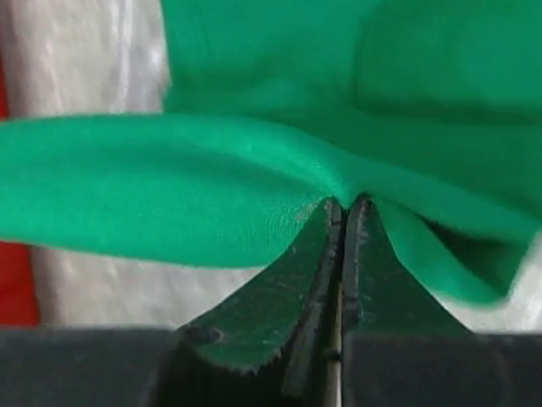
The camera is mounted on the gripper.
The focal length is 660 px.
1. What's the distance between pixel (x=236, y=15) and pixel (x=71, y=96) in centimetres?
18.0
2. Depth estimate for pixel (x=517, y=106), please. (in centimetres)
25.4
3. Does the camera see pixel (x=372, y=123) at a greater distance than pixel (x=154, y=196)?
Yep.
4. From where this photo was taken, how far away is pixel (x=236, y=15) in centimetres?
33.5
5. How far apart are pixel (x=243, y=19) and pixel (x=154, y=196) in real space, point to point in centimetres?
13.6
